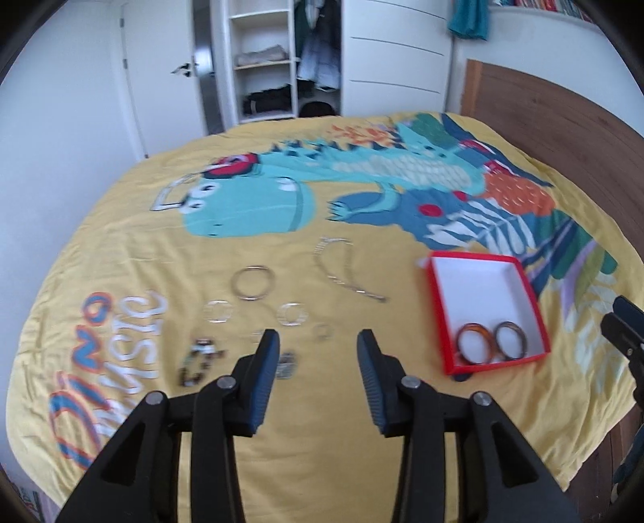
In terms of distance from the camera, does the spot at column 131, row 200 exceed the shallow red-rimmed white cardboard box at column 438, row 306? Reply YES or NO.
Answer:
YES
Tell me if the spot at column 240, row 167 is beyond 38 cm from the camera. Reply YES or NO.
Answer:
YES
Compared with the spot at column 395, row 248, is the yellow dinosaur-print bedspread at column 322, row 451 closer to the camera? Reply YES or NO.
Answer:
YES
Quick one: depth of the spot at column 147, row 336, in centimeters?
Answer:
about 32.2 cm
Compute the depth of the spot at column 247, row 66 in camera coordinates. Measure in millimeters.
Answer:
about 1058 mm
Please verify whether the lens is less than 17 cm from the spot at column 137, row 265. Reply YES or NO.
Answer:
NO
